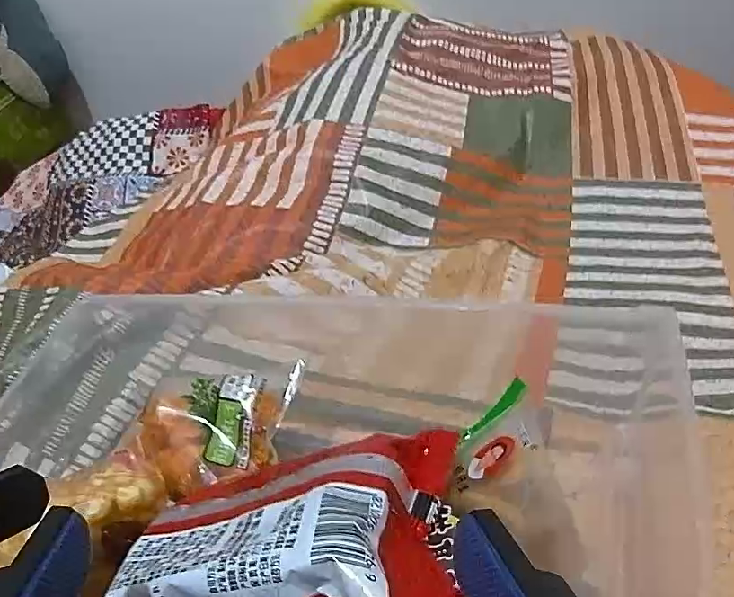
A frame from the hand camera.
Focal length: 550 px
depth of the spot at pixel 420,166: 47.7 cm
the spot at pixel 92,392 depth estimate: 28.0 cm
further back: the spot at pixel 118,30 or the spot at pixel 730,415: The spot at pixel 118,30
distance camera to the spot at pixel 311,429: 25.5 cm
